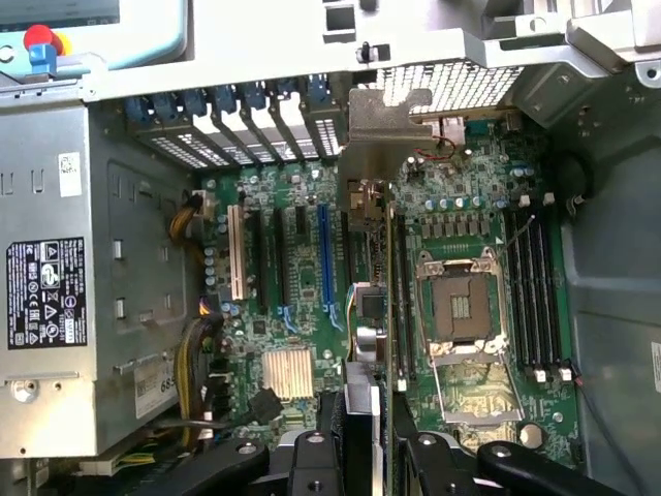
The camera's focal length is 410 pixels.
How far away does the point at column 405, row 381 sit from the point where this was shot? Give it in centimeters. 35
How far apart are the point at column 588, row 157 and the point at column 51, row 74 in real space, point to point? Give it in centimeters. 38
Estimate depth: the point at column 581, row 436. Give it in centimeters. 34
What's the distance to the point at column 196, row 27 from the camera position? Give it in centimeters. 42
I need to know which is nearer the camera, the point at column 365, row 82 or the point at column 532, row 96. point at column 365, row 82
Say the depth of the point at column 51, row 74. Give it in centimeters. 26
Report the depth value at the point at column 588, row 157. Give it in centimeters. 31
